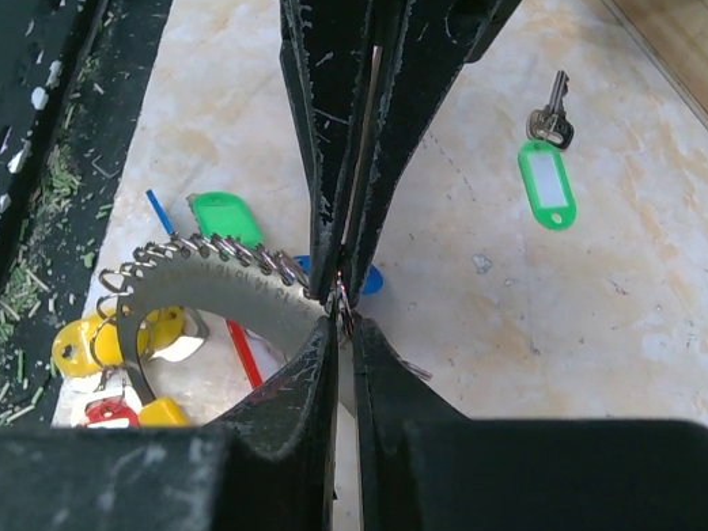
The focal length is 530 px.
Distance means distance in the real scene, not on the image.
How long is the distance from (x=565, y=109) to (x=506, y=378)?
151 mm

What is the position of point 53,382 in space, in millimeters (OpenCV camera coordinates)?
(-121, 47, 216)

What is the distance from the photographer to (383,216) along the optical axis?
0.131m

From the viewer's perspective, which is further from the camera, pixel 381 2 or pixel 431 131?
pixel 431 131

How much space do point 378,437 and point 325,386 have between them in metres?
0.028

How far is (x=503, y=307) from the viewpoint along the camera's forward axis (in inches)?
9.15

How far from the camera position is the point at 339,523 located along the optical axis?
19.4cm

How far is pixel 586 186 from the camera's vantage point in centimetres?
26.2

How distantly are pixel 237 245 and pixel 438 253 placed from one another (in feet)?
0.347

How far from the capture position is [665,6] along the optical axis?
0.279 meters

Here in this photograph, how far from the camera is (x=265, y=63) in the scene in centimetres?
26.8

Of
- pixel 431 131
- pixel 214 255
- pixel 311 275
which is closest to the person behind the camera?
pixel 311 275

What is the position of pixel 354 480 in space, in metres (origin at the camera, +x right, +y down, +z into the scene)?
(0.000, 0.080, 0.200)

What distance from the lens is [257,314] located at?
0.165 m

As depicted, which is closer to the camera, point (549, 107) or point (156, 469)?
point (156, 469)

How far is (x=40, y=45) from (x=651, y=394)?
324mm

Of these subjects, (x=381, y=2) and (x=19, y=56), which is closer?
(x=381, y=2)

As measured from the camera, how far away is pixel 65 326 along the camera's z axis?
22.5cm

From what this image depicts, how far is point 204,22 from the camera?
274mm

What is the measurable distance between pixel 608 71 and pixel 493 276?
5.89 inches

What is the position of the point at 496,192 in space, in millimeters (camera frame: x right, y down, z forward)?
(69, -35, 255)

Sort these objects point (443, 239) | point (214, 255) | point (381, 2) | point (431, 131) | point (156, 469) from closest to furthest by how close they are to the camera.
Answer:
point (156, 469), point (381, 2), point (214, 255), point (443, 239), point (431, 131)

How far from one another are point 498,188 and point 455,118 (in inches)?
1.69
